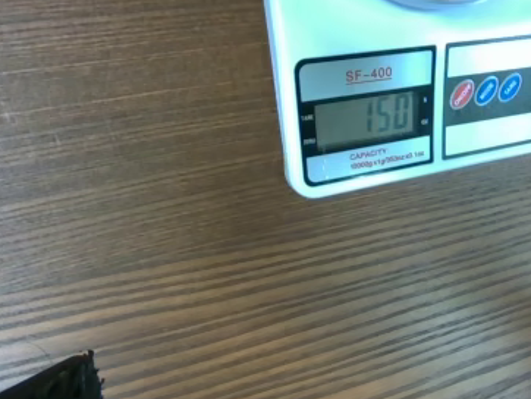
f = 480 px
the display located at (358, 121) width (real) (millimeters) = 20
